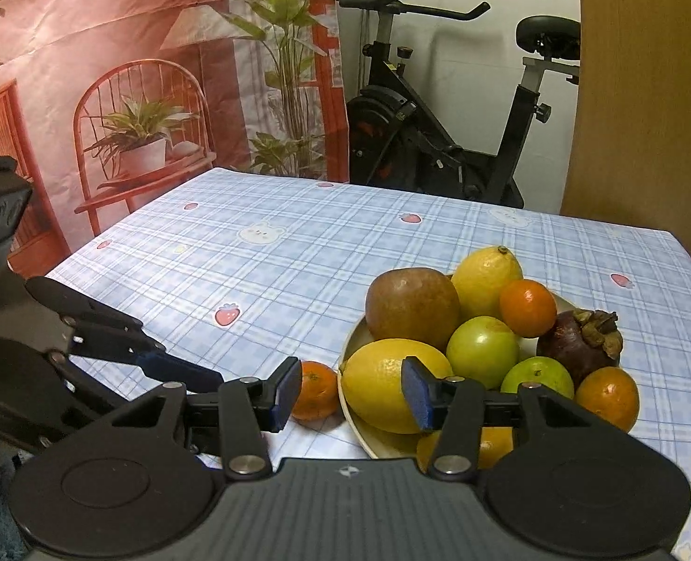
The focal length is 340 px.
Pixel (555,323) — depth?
18.3 cm
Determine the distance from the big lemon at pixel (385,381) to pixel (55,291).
19.7 cm
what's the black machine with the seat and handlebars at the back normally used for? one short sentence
It's used for indoor cycling workouts.
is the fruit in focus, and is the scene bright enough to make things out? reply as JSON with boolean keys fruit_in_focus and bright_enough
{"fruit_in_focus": true, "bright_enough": true}
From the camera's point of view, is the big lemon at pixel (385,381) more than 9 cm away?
Yes
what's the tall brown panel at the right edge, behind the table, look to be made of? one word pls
Wood
